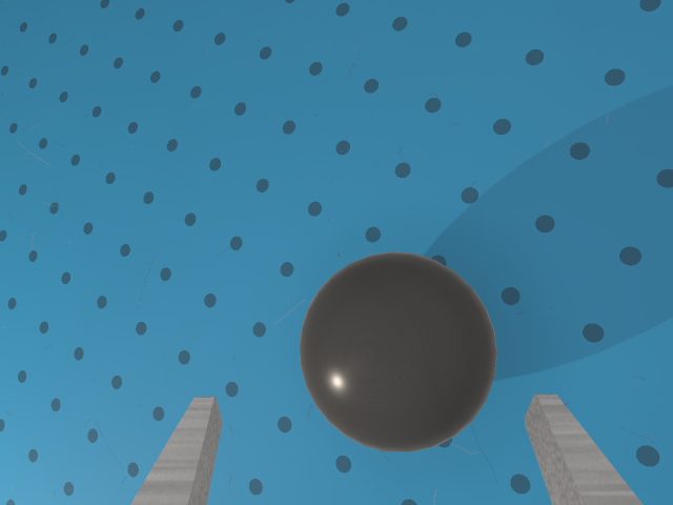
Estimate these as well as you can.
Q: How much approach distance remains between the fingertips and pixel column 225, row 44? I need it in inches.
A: 7.7 in
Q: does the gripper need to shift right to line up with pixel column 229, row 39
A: No
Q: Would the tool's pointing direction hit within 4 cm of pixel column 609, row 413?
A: No
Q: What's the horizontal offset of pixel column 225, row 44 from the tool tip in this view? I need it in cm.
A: Left: 6.6 cm
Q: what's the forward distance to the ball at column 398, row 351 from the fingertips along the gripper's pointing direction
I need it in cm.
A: 1.7 cm
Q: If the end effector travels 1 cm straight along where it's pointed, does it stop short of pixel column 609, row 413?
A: Yes
